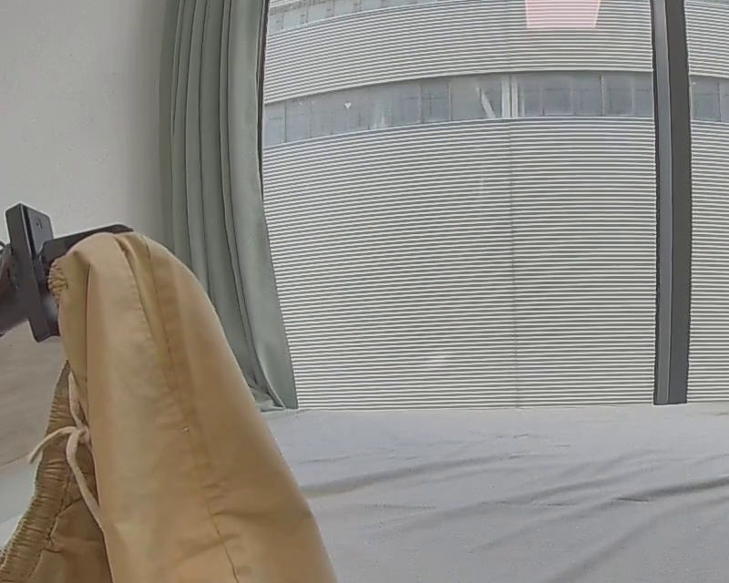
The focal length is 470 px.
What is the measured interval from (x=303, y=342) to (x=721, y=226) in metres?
1.446

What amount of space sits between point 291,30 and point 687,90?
4.500ft

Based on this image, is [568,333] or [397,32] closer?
[568,333]

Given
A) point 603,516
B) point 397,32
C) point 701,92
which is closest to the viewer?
point 603,516

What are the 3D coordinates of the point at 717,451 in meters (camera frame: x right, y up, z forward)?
(0.755, -0.328, 0.789)

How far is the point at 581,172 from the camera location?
143.4cm

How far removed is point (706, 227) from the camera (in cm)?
120.1

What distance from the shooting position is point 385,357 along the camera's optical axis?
1.647 meters

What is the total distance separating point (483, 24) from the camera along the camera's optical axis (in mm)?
1536

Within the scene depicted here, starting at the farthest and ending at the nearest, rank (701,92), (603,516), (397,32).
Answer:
(397,32), (701,92), (603,516)

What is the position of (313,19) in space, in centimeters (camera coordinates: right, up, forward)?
(-23.4, 98.1, 173.6)

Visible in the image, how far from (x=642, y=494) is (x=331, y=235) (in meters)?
1.304

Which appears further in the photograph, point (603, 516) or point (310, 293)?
point (310, 293)

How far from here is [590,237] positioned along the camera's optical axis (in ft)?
4.677

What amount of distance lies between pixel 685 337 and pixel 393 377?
3.217 feet

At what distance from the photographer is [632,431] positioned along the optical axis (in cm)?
100.0

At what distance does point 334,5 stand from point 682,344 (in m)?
1.678

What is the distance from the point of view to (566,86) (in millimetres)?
1450

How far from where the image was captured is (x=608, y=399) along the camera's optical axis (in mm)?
1396

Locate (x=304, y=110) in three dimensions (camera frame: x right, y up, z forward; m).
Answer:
(-0.229, 0.628, 1.733)

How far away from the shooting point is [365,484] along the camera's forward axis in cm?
91.3

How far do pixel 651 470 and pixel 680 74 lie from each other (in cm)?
120.4

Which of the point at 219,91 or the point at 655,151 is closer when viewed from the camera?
the point at 655,151
